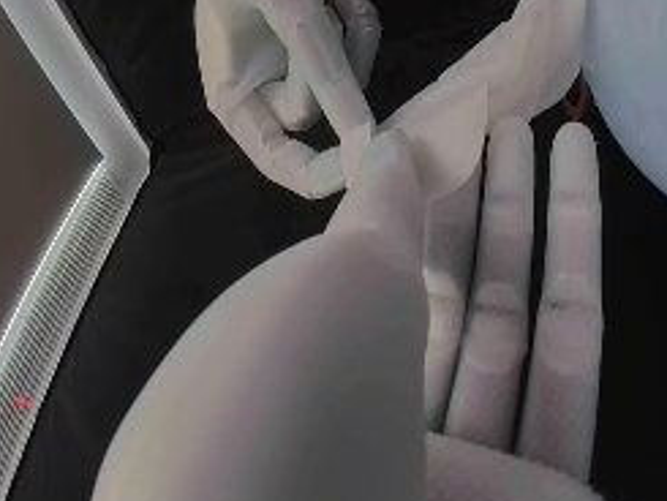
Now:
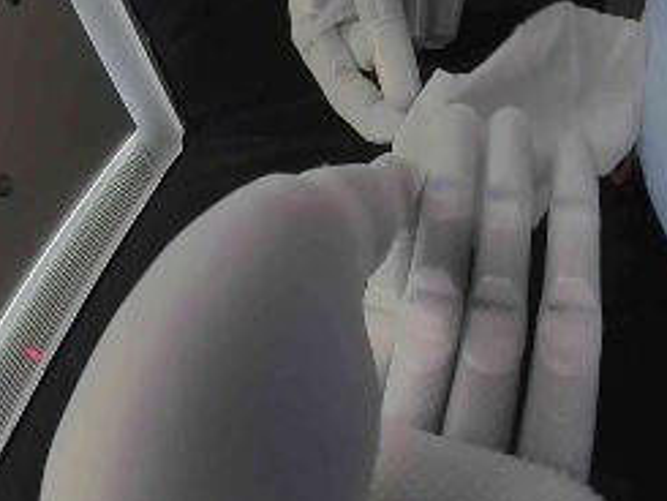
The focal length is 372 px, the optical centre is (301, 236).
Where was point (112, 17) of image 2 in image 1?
[66, 50]
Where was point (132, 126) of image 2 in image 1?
[97, 156]
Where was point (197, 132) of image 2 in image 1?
[163, 150]
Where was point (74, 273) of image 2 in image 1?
[55, 313]
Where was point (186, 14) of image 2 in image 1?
[139, 35]
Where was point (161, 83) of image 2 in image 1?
[122, 107]
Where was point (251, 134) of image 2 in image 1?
[216, 143]
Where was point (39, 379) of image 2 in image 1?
[32, 426]
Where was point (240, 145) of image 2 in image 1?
[207, 156]
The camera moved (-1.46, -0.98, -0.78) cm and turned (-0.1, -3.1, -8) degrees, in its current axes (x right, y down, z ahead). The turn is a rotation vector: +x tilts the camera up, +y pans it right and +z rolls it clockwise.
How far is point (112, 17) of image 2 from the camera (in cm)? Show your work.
Same point in image 1: (66, 50)
Lens distortion: too large to triangulate
Depth ≈ 132.5 cm
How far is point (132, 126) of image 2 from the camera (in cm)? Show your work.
Same point in image 1: (97, 156)
Lens distortion: too large to triangulate
Depth ≈ 143.0 cm
